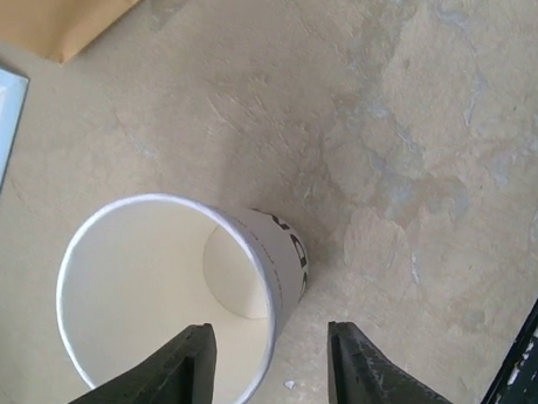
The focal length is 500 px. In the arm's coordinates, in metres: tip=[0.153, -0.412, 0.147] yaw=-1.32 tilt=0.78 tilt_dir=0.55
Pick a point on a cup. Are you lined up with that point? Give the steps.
Cup: pixel (140, 240)
Spot straight below the gripper: (349, 273)
Error right in the image ≈ -0.079 m
Error up in the image ≈ 0.021 m
Image right, in the arm's axes = (cos(yaw), sin(yaw)) = (cos(-1.32), sin(-1.32)) = (0.248, -0.969)
Image up, in the arm's axes = (-sin(yaw), cos(yaw)) = (0.969, 0.248)
Move = error right × image right + error up × image up = -0.079 × (0.248, -0.969) + 0.021 × (0.969, 0.248) = (0.001, 0.082) m
Goal = tip + move = (0.153, -0.412) + (0.001, 0.082) = (0.154, -0.330) m
Distance to move = √(0.001² + 0.082²) = 0.082 m
Lined up (within 0.02 m)? 0.082 ≥ 0.02, so no
